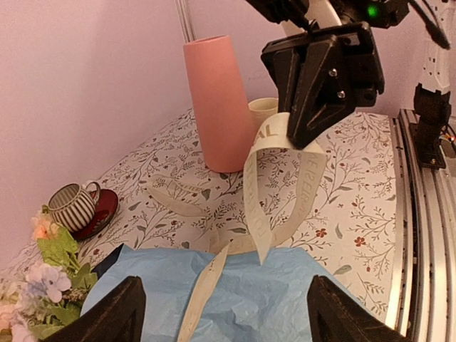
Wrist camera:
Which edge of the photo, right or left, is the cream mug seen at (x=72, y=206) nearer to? Left.
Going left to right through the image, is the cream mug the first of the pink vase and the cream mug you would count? Yes.
